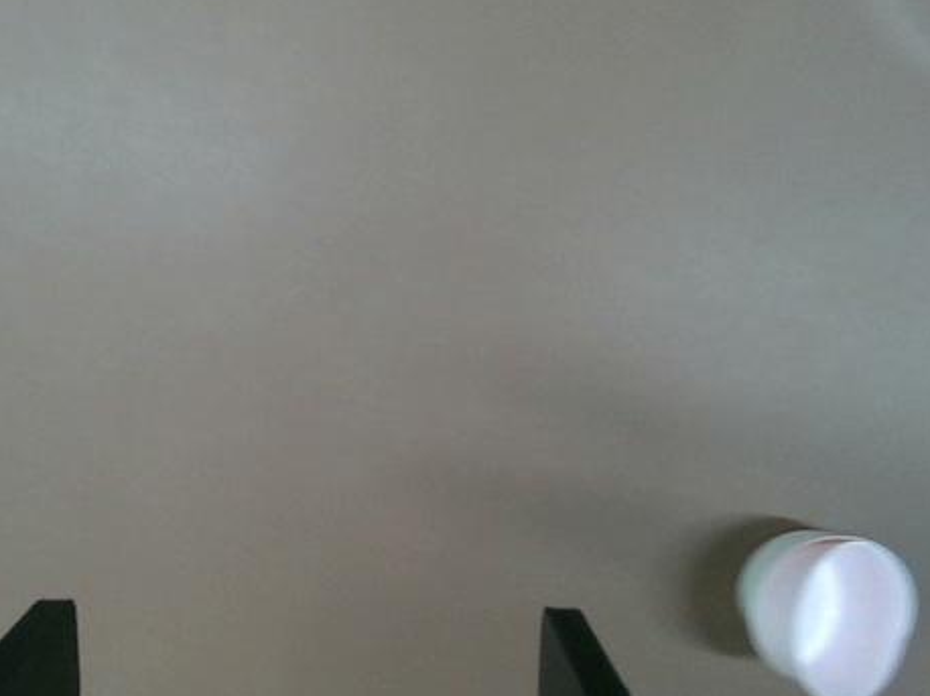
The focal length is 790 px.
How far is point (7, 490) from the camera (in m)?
0.62
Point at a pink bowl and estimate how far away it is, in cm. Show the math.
Position in the image: (837, 619)
Endpoints: (790, 678), (859, 538)
Apparent size = √((859 - 790)² + (678 - 538)²) = 156 px
Real size ≈ 11.4 cm
Distance = focal length · real size / apparent size = 790 · 11.4 / 156 = 57.7 cm
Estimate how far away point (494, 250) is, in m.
0.59
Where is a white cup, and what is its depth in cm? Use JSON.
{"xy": [758, 585], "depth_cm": 59.4}
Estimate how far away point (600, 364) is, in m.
0.61
